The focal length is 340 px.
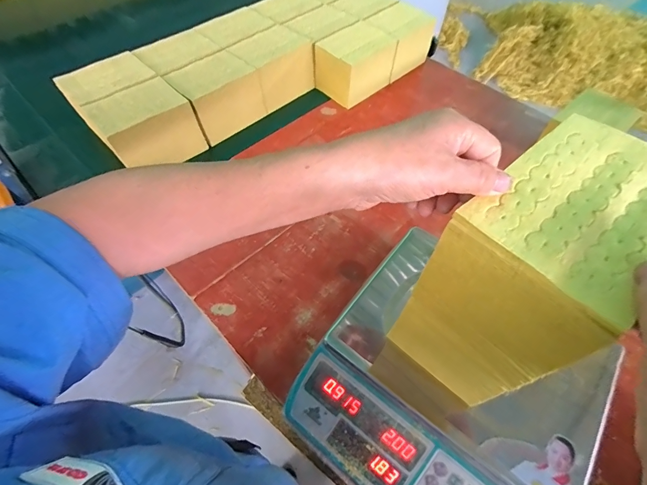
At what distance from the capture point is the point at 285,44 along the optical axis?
75.9 centimetres

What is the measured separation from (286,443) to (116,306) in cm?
114.2

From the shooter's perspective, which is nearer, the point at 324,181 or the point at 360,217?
the point at 324,181

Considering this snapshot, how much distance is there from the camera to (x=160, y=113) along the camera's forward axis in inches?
24.00

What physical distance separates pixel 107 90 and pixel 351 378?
693mm

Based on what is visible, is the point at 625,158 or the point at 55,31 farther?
the point at 55,31

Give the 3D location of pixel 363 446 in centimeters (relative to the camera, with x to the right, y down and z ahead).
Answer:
(4.6, 23.7, 39.3)

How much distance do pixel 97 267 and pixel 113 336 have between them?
5.9 cm

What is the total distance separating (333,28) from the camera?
0.806 meters

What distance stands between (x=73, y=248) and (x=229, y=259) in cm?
34.6

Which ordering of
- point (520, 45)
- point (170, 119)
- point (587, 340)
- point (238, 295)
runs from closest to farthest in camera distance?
point (587, 340), point (238, 295), point (170, 119), point (520, 45)

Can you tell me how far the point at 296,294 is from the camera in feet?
1.821

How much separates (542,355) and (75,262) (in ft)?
1.102

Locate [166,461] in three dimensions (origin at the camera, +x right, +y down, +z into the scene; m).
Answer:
(-0.097, 0.136, 0.210)

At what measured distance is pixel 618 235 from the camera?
22.2 centimetres

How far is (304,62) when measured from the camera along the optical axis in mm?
792

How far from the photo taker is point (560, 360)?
234 millimetres

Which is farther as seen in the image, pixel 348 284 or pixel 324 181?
pixel 348 284

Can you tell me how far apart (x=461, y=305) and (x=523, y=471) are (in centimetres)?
20.7

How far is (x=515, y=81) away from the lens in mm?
2325

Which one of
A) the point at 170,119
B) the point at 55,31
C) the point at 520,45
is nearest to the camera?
the point at 170,119

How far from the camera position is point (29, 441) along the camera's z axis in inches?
8.15

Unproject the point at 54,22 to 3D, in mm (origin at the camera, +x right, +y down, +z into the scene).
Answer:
(-965, -790, 1212)
